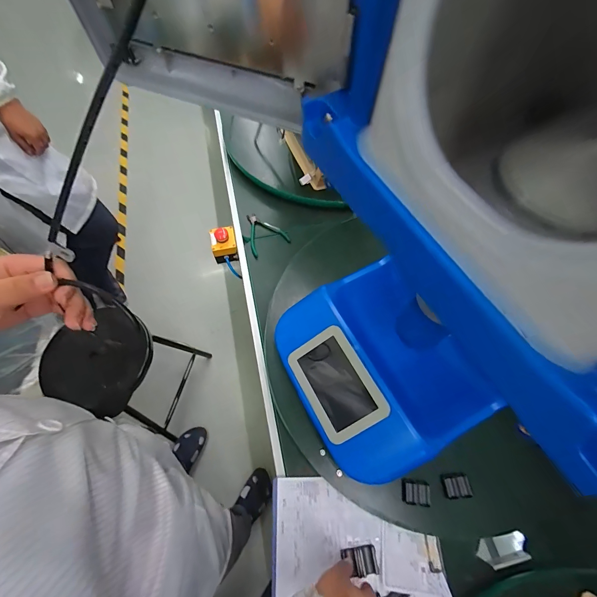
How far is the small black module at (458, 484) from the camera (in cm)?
57.0
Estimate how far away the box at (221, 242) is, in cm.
92.3
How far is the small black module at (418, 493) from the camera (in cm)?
56.9
